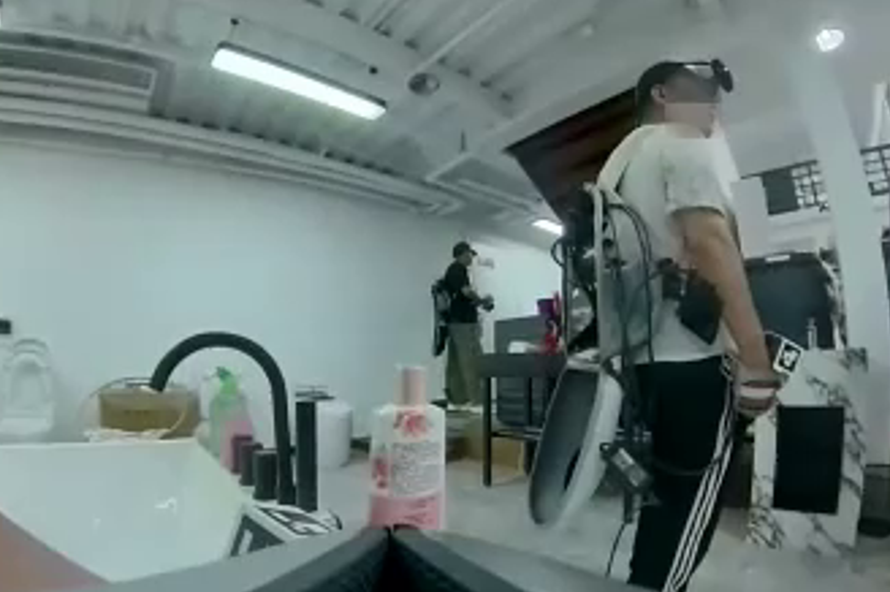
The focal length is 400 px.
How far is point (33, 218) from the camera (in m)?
2.52
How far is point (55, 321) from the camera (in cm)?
261.7
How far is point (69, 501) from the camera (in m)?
0.90
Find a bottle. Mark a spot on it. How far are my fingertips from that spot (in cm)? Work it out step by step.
Where the fingertips would meet: pixel (371, 510), depth ≈ 10.7 cm
Bottle: pixel (400, 457), depth ≈ 30.6 cm
Ahead = object depth − fingertip depth = 30.6 − 10.7 = 19.9 cm
Right of the fingertips ≈ 1.0 cm
Down from the fingertips ≈ 5.4 cm
Distance = √(ahead² + right² + down²) = √(19.9² + 1.0² + 5.4²) = 20.6 cm
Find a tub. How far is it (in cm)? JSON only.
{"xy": [71, 501], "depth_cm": 90.3}
